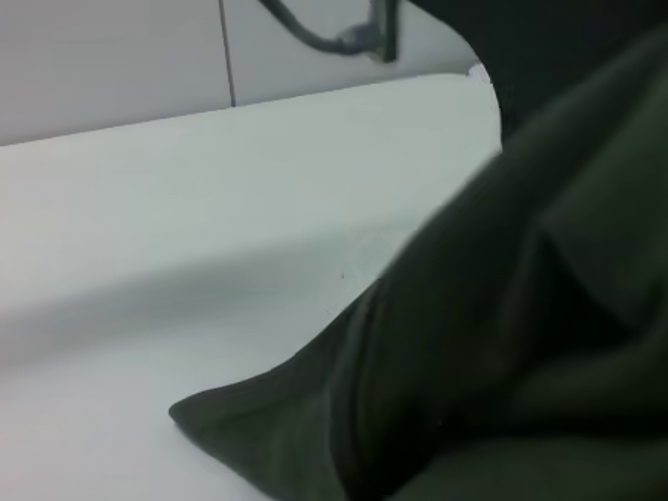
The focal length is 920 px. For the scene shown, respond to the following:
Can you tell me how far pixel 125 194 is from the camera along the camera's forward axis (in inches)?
24.30

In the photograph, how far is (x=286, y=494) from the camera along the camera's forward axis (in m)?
0.335

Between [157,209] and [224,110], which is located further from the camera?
[224,110]

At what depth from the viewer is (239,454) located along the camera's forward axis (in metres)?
0.356

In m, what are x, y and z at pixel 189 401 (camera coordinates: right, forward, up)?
(-0.061, 0.388, -0.063)

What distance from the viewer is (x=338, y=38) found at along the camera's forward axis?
2.607 ft

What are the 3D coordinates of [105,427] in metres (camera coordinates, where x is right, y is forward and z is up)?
(-0.094, 0.384, -0.073)

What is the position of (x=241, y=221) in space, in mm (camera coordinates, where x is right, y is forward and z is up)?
(-57, 565, 18)

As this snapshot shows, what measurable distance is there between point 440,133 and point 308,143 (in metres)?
0.099

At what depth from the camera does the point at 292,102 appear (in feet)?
2.576

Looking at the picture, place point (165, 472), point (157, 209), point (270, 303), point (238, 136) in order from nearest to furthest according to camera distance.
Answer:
point (165, 472), point (270, 303), point (157, 209), point (238, 136)

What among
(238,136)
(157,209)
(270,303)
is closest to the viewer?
(270,303)

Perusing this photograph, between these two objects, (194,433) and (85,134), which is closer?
(194,433)

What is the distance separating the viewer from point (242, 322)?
1.486ft

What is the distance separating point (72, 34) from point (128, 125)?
8.2cm

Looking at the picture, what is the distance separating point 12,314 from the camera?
0.477 meters

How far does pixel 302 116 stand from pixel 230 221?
21.0 cm

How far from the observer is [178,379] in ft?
1.349

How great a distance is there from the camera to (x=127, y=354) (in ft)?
1.426

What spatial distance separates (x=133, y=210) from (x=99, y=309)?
130mm

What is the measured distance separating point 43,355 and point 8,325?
0.135ft

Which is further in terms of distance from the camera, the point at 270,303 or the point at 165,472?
the point at 270,303

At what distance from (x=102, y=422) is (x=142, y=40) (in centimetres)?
42.5
